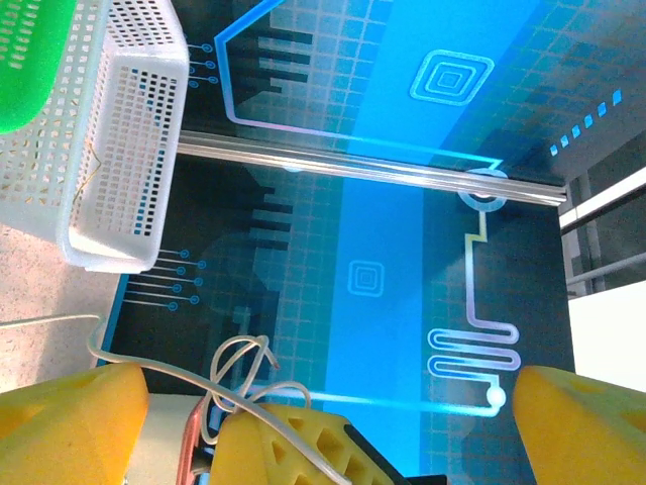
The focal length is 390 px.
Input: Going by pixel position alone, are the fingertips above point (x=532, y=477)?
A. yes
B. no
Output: A
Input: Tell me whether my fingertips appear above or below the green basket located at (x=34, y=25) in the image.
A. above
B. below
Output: B
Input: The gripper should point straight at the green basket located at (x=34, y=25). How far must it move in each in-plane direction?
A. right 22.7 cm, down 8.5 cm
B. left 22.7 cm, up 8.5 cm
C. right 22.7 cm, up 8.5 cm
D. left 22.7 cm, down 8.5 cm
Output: B
